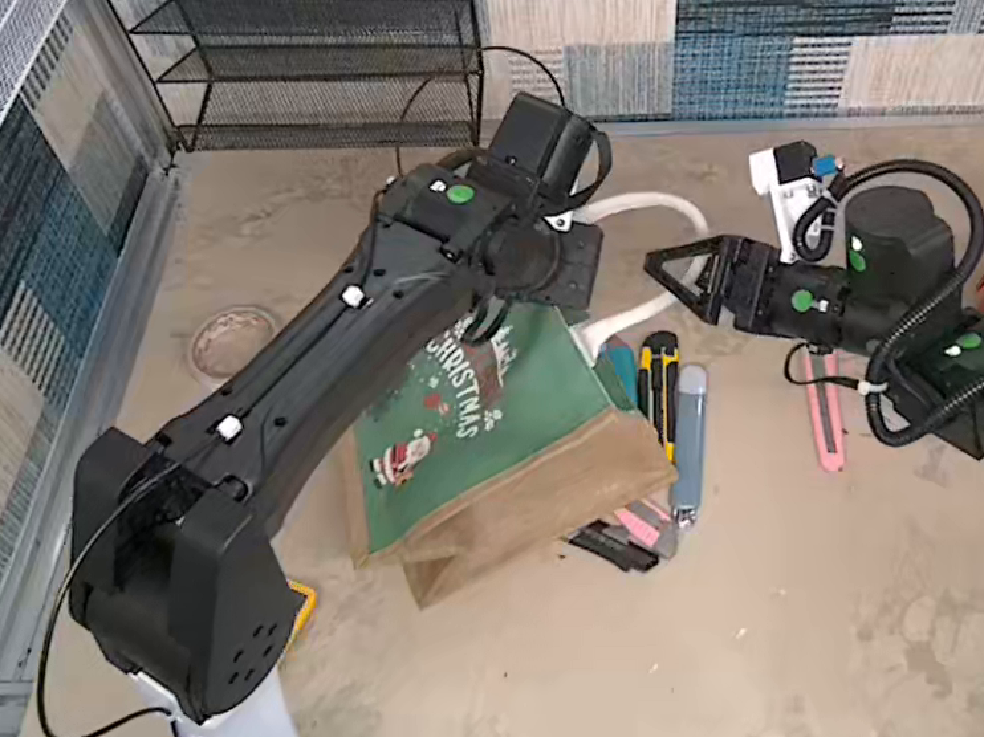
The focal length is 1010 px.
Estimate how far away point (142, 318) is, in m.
1.08
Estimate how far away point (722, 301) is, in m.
0.73
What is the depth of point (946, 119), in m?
1.28
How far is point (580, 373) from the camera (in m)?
0.79
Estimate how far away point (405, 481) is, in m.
0.84
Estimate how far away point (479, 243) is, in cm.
57.2
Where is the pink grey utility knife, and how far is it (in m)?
(662, 534), 0.899 m
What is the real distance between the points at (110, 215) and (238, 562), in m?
0.85
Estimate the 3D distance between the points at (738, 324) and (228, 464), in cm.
37.1
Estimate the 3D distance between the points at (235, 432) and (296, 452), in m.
0.03
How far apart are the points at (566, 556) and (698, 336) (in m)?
0.27
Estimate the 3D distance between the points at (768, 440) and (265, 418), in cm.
59.5
